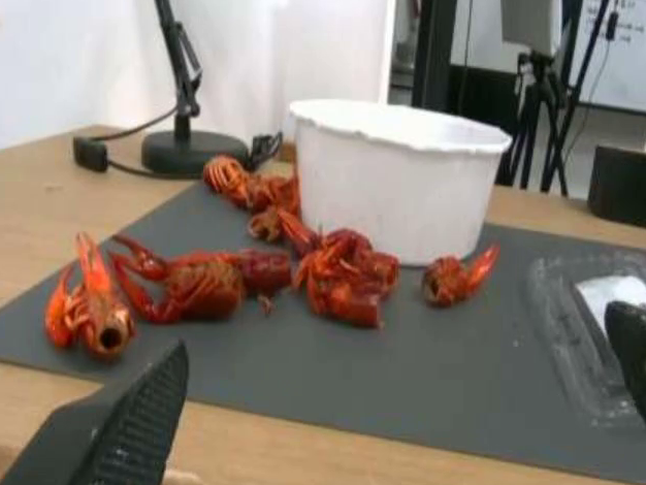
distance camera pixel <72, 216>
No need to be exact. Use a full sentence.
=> The depth of pixel <72, 216> is 0.50 m.
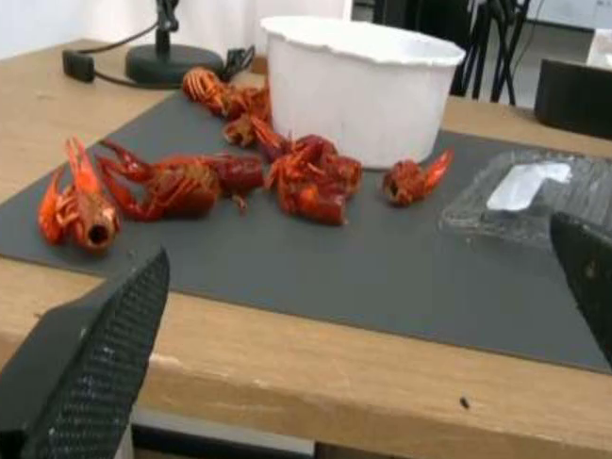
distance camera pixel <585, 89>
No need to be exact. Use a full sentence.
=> The depth of pixel <585, 89> is 0.67 m.
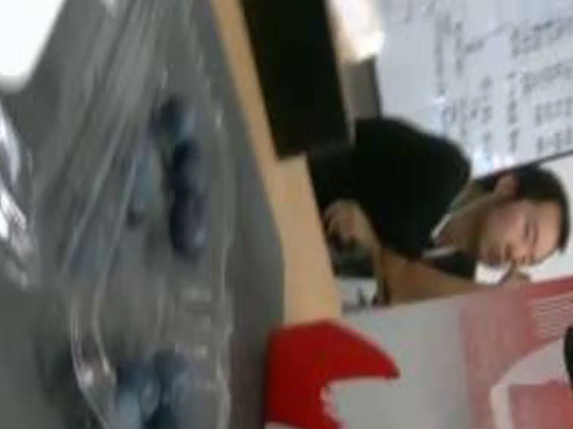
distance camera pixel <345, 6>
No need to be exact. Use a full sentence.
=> The depth of pixel <345, 6> is 0.68 m.
